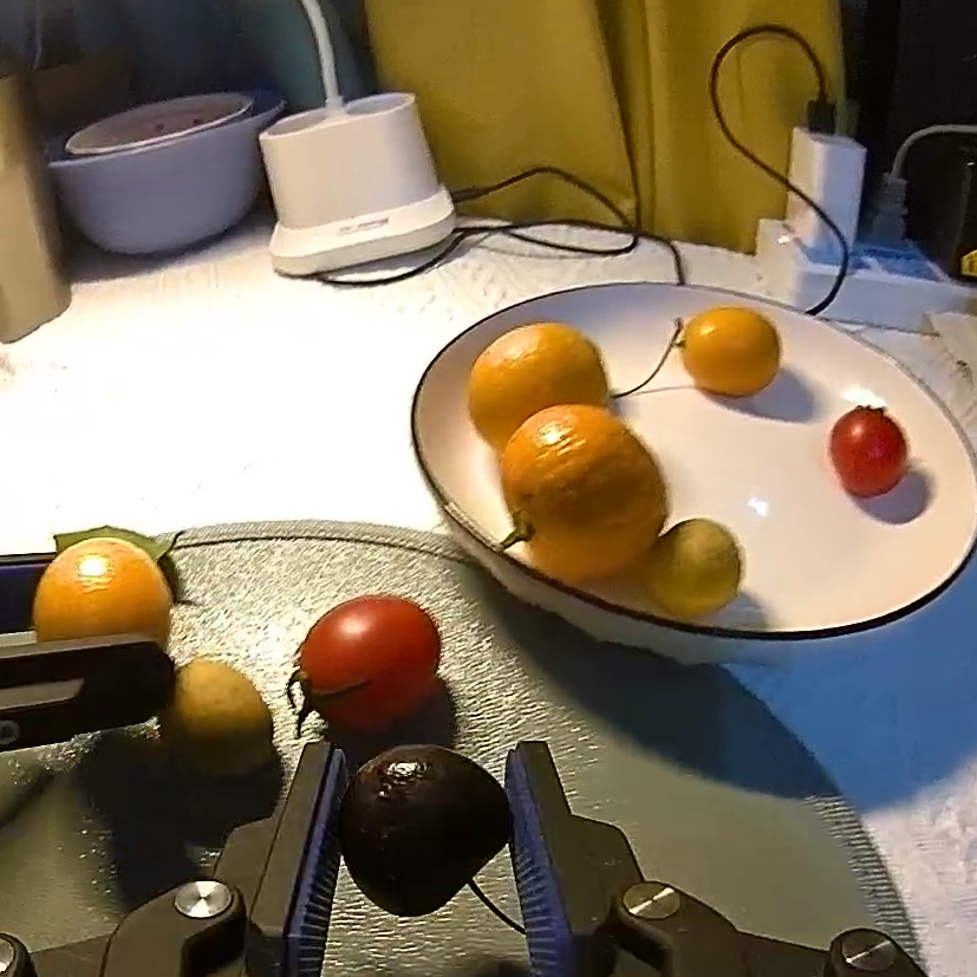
Query: Edge to edge, how wide is the tomato at (371, 659)? In cm, please. Leave out the unit.
Result: 3.2
Query: Of the white bowl at (883, 616) and the dark fruit at (424, 831), which lies nearer to the camera?
Result: dark fruit
Query: Can you tell how far the grey mat at (670, 746) is from the camera? In cm, please. Leave out the unit.
Result: 15.6
